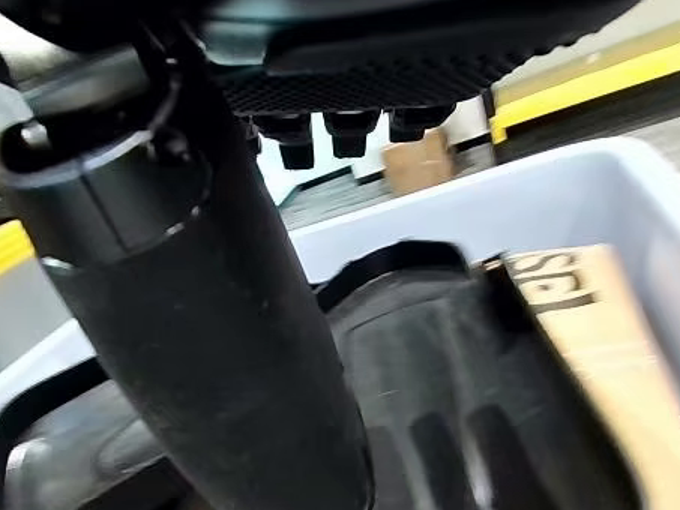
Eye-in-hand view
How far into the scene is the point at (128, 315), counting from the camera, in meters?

Approx. 0.057 meters

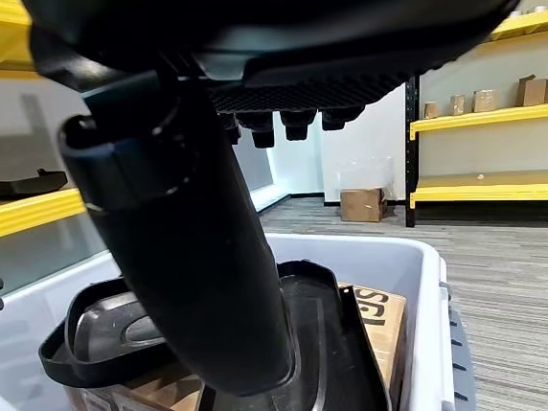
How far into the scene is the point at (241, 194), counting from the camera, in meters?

Approx. 0.066 meters

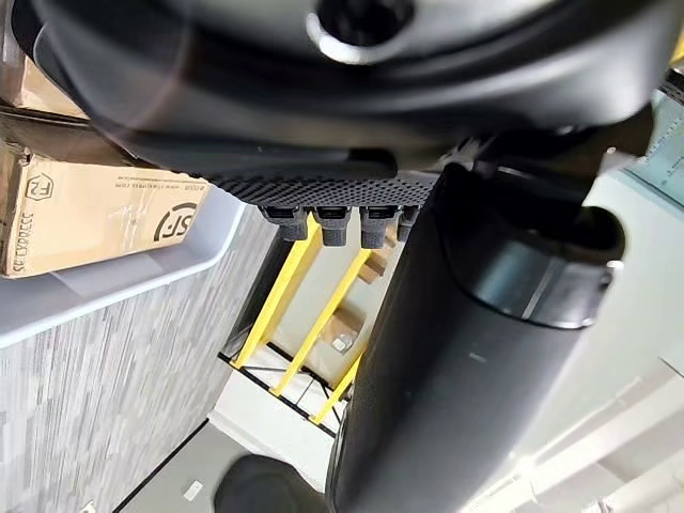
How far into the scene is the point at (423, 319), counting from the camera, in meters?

Approx. 0.061 meters

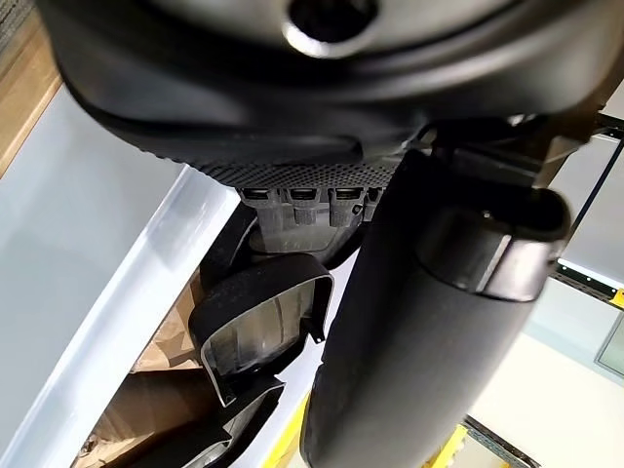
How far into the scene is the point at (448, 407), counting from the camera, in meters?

Approx. 0.065 meters

